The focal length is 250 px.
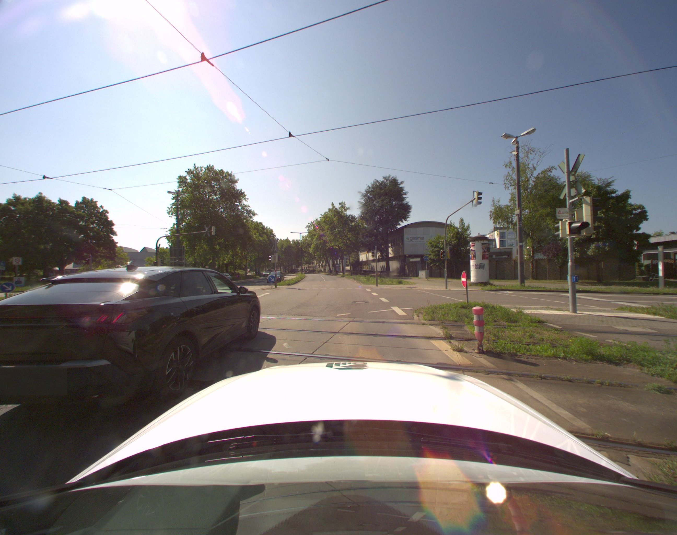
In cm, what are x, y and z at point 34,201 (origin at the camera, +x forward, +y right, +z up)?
(3336, -4066, 839)

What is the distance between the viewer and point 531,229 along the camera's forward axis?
945 inches

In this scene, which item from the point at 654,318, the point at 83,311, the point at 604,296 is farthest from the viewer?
the point at 604,296

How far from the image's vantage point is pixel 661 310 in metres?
7.36

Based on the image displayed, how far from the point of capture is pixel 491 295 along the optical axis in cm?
1317

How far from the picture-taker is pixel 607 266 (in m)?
23.7

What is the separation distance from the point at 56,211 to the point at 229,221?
2210cm

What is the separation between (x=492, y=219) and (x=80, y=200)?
5652 cm

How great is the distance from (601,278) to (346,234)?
3034 cm

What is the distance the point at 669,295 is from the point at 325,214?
122ft

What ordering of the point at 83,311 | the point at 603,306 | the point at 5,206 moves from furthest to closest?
the point at 5,206 > the point at 603,306 > the point at 83,311

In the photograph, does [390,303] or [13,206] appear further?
[13,206]

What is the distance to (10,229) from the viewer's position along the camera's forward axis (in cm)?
3251

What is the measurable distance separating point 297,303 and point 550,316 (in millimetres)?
8831

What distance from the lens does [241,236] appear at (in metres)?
42.2

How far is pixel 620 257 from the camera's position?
788 inches

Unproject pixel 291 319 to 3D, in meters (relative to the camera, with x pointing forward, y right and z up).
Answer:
(7.79, -1.58, -1.62)

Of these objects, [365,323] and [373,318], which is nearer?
[365,323]

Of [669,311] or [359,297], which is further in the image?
[359,297]

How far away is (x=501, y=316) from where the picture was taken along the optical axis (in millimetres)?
7376

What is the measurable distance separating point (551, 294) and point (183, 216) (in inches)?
1751

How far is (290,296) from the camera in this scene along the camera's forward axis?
13.6m

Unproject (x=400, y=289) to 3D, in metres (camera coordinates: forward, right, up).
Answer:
(17.82, 3.99, -1.63)
